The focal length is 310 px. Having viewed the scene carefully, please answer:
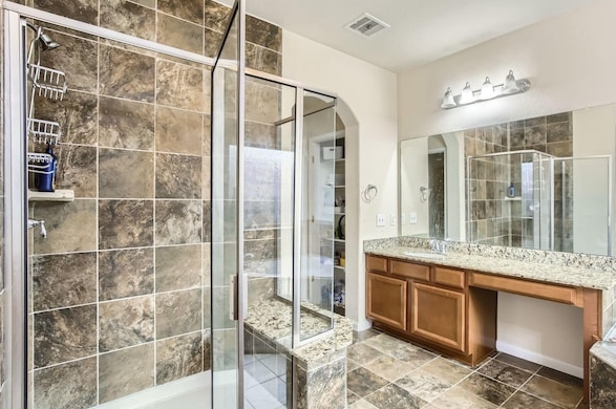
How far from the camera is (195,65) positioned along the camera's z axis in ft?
7.46

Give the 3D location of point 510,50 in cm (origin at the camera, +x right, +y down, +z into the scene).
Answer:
(178, -135, 264)

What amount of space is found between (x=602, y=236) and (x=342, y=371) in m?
2.10

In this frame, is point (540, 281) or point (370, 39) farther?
point (370, 39)

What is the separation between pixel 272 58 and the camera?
8.58ft

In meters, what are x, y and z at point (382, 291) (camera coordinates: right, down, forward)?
(0.76, 0.87, 3.09)

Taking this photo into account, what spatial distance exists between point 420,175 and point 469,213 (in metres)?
0.67

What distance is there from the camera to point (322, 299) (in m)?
2.07

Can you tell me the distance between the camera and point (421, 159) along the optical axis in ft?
11.1

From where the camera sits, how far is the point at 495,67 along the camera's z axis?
274cm

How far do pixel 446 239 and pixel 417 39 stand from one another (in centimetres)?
195

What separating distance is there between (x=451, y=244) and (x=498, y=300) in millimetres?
632

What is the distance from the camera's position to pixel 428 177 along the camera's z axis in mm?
3315

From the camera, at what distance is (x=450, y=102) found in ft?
9.83

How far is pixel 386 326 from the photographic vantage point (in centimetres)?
310

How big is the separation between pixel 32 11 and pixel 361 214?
2.72 m

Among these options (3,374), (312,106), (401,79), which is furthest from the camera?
(401,79)

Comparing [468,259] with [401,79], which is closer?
[468,259]

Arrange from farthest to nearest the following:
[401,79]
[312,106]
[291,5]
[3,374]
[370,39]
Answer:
[401,79]
[370,39]
[291,5]
[312,106]
[3,374]

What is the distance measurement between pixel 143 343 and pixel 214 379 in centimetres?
64

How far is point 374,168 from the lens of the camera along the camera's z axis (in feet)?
10.9

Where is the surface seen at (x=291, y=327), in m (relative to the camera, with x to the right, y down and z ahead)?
(-0.09, 0.70, 1.75)

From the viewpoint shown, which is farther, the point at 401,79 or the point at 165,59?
the point at 401,79
